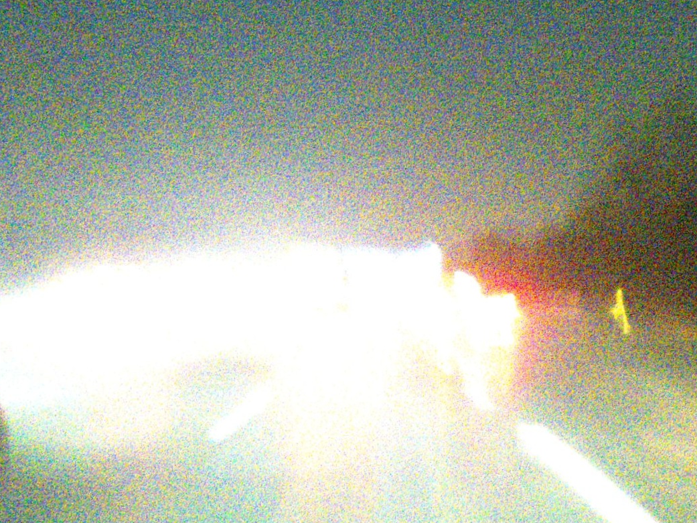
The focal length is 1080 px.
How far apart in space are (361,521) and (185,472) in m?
2.63

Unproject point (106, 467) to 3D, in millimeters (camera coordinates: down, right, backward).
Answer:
(1793, -2211, -10006)

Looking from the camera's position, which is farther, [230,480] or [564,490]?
[230,480]

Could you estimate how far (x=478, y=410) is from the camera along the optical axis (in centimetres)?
1544

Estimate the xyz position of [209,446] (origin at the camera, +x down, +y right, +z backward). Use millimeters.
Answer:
(1891, -1487, -11672)

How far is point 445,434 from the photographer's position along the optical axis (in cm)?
1265

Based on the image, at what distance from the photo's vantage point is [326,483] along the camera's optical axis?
30.1 feet

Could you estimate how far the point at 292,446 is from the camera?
462 inches

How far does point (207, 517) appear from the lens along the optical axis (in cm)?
767

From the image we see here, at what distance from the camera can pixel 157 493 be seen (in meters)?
8.71

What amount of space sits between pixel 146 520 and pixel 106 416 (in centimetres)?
743

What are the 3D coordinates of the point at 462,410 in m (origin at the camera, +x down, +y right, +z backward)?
(2.04, 1.64, -15.37)

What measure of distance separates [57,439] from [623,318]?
2014 inches

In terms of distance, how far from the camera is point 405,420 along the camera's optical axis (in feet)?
46.0

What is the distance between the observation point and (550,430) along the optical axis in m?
12.8

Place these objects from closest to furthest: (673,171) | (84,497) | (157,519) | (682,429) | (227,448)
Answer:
(157,519), (84,497), (227,448), (682,429), (673,171)

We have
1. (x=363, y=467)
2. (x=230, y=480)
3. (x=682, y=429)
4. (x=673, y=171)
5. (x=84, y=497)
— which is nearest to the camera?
(x=84, y=497)

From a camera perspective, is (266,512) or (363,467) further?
(363,467)

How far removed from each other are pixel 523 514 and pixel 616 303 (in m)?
53.7

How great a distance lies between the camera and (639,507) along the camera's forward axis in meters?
8.10

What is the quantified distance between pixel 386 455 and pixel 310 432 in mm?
1854

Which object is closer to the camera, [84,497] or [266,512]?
[266,512]

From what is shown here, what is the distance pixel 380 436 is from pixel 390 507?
4.40 metres
